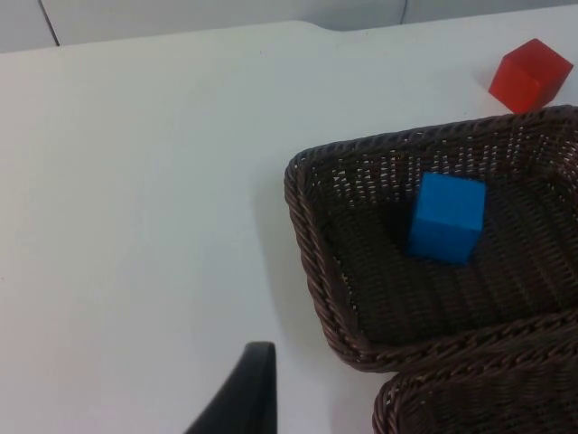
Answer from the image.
Looking at this photo, would you say the point at (x=74, y=259) is nearer to the camera than the point at (x=535, y=416)?
no

Looking at this photo, would you say the blue cube @ (x=447, y=219) is nearer to the camera than the point at (x=369, y=204)?
yes

Looking at this photo, would you say the point at (x=183, y=201) is nearer to the camera than the point at (x=475, y=71)?
yes

Depth to the point at (x=396, y=148), please. No need to be exact.
approximately 46 centimetres

Along the viewing direction, how far away is the point at (x=390, y=205)? No need to be exact.
approximately 49 centimetres

